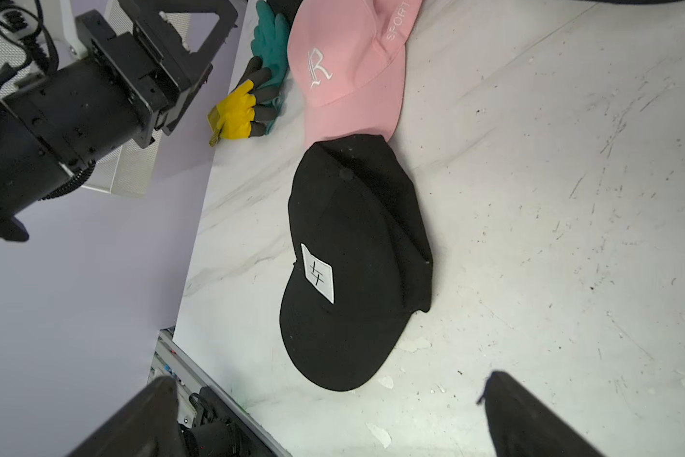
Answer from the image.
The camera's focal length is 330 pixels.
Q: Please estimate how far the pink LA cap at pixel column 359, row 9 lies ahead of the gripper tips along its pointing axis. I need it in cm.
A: Approx. 37.6 centimeters.
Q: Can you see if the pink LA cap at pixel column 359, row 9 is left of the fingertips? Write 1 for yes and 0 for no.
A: 0
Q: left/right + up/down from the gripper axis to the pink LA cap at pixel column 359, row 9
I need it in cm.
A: Right: 3.5 centimeters / up: 11.0 centimeters.
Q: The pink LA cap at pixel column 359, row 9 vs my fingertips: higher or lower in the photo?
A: Higher.
